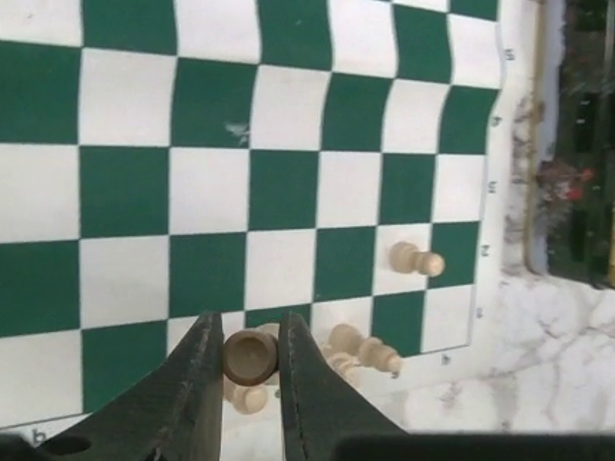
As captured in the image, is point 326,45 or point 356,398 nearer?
point 356,398

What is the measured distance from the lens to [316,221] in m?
0.300

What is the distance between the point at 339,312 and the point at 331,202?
57 millimetres

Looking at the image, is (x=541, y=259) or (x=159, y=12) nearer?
(x=159, y=12)

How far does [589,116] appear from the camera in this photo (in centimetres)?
34.2

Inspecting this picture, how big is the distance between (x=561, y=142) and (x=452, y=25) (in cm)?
9.4

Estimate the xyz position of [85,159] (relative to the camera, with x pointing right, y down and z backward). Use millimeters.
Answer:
(-87, -28, -239)

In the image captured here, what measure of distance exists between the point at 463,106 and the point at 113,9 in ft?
0.619

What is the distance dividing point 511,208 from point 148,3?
0.781 ft

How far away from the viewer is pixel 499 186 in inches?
14.31

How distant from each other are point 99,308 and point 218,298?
5.3cm

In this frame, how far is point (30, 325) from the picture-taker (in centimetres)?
23.6

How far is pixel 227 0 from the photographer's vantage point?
26.0 cm

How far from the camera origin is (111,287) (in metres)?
0.251

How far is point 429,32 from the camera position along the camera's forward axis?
31.8cm

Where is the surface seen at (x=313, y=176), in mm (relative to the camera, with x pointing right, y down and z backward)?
(2, -25, -295)

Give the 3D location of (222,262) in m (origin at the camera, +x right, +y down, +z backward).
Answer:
(-0.038, 0.014, -0.277)

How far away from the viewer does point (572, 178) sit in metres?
0.354

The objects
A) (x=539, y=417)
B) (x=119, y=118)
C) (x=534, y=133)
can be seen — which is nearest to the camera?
(x=119, y=118)

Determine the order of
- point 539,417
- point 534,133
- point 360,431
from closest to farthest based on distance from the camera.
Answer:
1. point 360,431
2. point 534,133
3. point 539,417

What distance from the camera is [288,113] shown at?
283 mm

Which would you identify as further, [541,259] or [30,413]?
[541,259]

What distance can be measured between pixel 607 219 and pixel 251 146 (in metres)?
0.197
